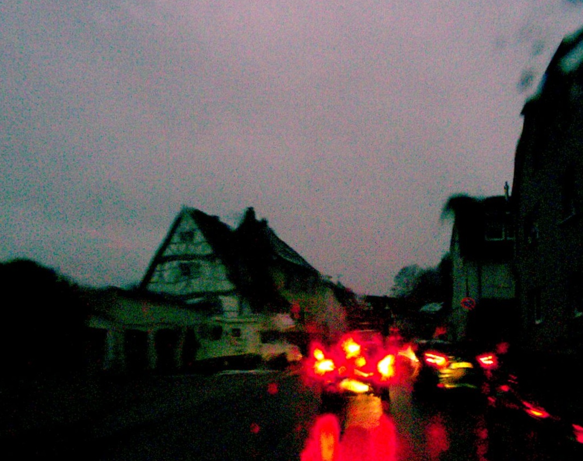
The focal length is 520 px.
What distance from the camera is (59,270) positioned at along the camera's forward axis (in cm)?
965

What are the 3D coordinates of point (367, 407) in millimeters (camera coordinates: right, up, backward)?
(1690, -3911, -11136)

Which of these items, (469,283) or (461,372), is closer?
(461,372)

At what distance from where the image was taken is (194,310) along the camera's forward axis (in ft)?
104

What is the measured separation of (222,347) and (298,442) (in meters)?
22.7

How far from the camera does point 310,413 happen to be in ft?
35.8

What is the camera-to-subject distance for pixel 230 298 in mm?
35993

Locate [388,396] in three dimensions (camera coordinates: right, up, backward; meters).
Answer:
(2.17, -3.67, -11.17)

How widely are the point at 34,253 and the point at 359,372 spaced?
22.3 feet

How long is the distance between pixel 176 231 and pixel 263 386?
77.9ft

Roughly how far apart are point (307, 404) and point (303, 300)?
36065mm

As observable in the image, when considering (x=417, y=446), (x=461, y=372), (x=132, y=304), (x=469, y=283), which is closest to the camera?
(x=417, y=446)

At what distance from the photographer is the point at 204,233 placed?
37296 mm

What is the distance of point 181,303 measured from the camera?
1185 inches

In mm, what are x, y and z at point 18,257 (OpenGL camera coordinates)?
(-4422, -485, -8912)

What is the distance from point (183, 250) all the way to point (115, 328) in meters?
14.6

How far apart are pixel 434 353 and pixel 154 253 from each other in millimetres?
28586

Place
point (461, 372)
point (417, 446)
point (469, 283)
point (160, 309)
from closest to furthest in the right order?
point (417, 446)
point (461, 372)
point (160, 309)
point (469, 283)

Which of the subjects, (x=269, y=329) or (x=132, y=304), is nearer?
(x=132, y=304)

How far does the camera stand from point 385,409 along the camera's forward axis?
10966 mm

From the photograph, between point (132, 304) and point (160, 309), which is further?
point (160, 309)

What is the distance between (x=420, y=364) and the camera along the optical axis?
41.6ft

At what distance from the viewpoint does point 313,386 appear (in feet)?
37.5
